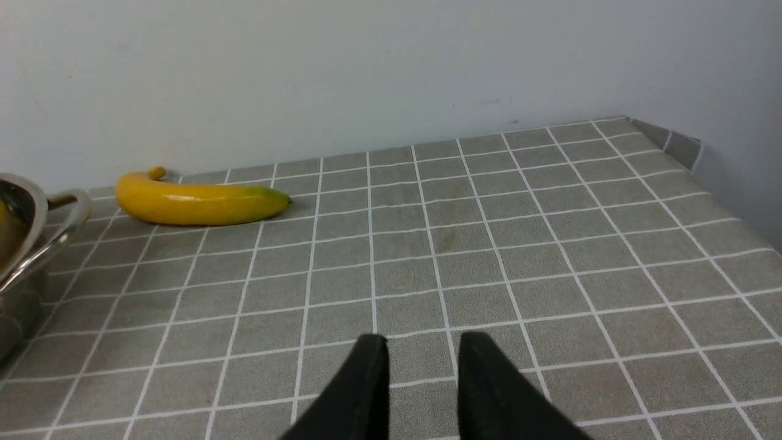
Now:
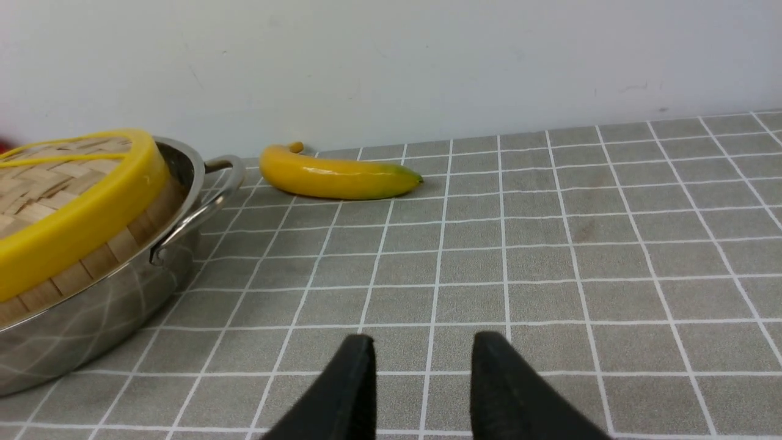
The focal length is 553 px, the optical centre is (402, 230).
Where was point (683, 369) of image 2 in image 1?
[531, 365]
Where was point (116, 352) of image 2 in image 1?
out of view
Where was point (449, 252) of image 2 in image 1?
[319, 272]
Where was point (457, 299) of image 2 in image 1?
[326, 319]
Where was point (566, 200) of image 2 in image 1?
[429, 213]
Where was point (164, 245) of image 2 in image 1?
[2, 292]
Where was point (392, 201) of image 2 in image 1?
[262, 224]
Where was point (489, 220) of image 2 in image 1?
[358, 237]
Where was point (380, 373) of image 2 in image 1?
[249, 404]
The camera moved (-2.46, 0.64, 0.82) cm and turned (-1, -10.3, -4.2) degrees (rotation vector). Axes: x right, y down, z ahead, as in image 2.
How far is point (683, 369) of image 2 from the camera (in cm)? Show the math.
Same point in image 1: (531, 365)
Lens distortion: small
Without the rotation = (531, 365) rotated by (1, 10.3, 4.2) degrees = (630, 376)
Parallax in x = 630 − 683 = -53 px
Pixels from centre = 630 − 402 = 228 px
Depth = (focal length × move right − pixels from centre × move ahead) ÷ parallax = (553 × (-2.46) − 228 × 0.82) ÷ (-53) = (-1360.38 − 186.96) ÷ (-53) = -1547.34 ÷ (-53) = 29.2 cm
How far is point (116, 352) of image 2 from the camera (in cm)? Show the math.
Same point in image 1: out of view, so can't triangulate
Depth ≈ 38.5 cm
